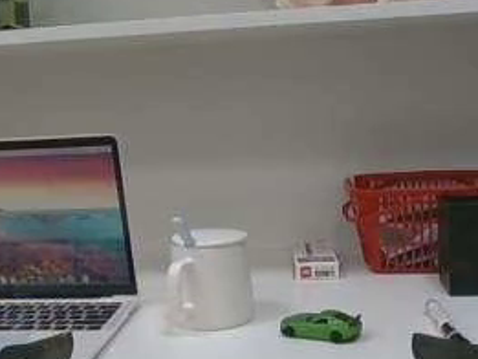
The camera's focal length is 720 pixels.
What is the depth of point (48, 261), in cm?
87.3
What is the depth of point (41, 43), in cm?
92.3
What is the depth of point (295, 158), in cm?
111.5
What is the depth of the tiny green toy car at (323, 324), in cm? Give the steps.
Physical span ≈ 8.1 cm
Opposite edges: (283, 320), (359, 329)
Apparent span = sqrt((359 - 283)^2 + (329 - 320)^2) = 77 px
Distance from the camera = focal length * physical span / apparent span = 720 * 8.1 / 77 = 75.7 cm
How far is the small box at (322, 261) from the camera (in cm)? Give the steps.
Physical span ≈ 6.1 cm
Opposite edges: (293, 261), (339, 261)
Apparent span = 339 - 293 = 46 px
Distance from the camera = focal length * physical span / apparent span = 720 * 6.1 / 46 = 95.5 cm
